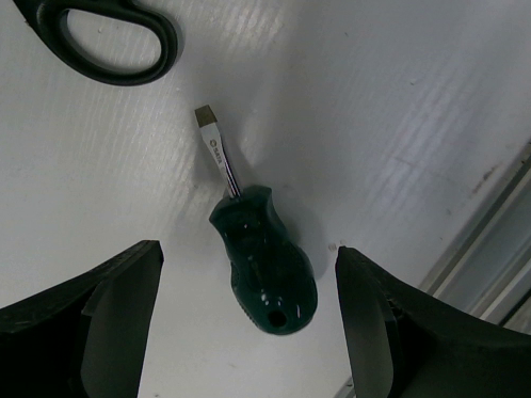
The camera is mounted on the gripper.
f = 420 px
The scissors at pixel (45, 0): how far in front of the fingers, along the direction the hand points? Give it in mm. Return JSON.
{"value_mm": 66}
In order to align with the scissors at pixel (45, 0), should the arm translate left or right? Return JSON.
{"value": "left"}
For the next grasp on the green handle at pixel (273, 277), shift left or shift right? Return JSON.
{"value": "right"}
